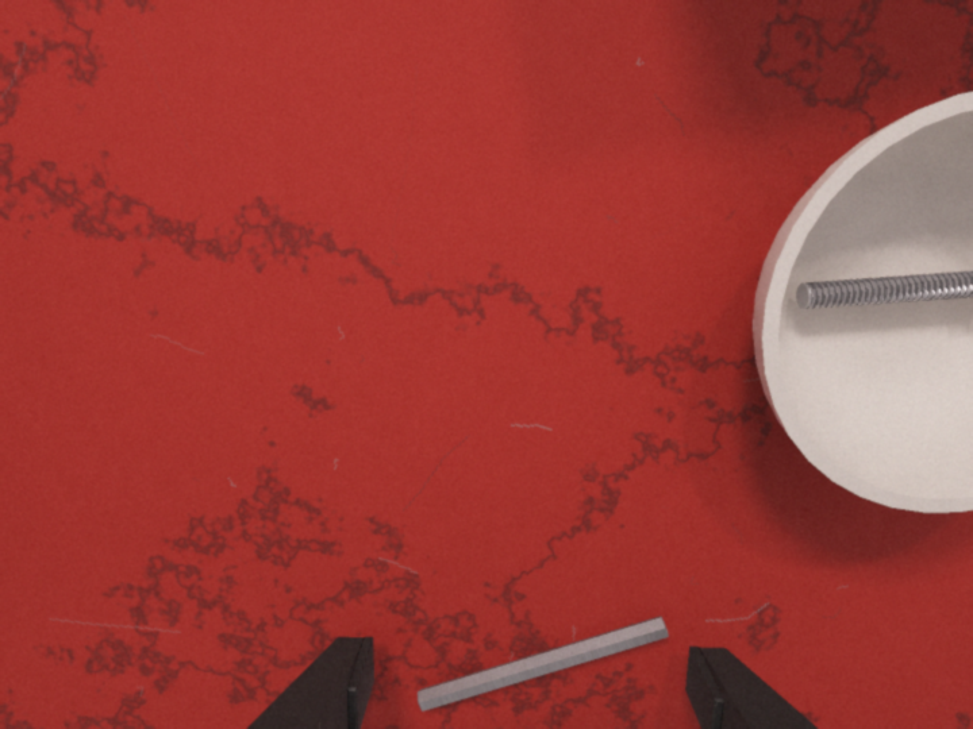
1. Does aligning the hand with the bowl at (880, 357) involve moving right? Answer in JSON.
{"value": true}
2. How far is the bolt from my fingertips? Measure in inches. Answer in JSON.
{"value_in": 4.8}
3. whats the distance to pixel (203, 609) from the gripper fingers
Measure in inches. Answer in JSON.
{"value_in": 3.5}
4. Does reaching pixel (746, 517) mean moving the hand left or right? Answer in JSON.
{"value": "right"}
